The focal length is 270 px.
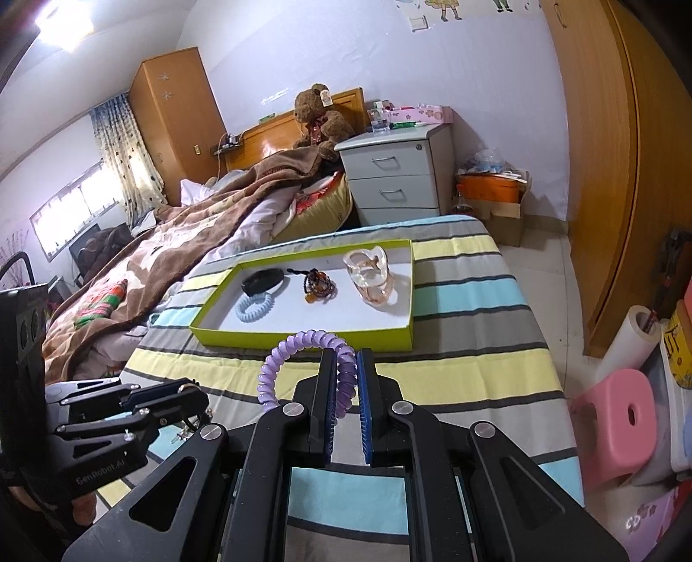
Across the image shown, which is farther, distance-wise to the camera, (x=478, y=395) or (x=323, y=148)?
(x=323, y=148)

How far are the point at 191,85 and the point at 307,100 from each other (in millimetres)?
1541

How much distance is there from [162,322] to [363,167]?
0.928m

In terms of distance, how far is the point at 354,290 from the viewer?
1.073 feet

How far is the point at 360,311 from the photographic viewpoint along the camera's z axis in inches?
11.60

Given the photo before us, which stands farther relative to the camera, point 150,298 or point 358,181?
point 358,181

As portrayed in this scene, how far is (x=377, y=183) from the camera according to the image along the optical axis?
40.83 inches

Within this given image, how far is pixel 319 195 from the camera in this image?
107.3cm

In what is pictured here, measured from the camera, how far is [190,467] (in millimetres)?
52

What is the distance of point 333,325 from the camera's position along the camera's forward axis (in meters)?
0.289

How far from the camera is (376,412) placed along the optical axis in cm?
7.7

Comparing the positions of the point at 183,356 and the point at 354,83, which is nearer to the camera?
the point at 183,356

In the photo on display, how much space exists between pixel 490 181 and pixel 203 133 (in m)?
2.241

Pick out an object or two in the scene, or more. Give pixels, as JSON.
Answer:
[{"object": "pale blue spiral tie", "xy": [255, 308]}, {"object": "purple spiral hair tie", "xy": [299, 359]}]

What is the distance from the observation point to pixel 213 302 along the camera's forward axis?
0.357 m

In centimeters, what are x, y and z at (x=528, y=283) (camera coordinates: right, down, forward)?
(74.6, -2.8, 89.4)

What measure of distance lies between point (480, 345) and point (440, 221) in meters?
0.255

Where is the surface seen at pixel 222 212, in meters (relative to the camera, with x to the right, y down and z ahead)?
(-0.603, -0.382, 1.180)
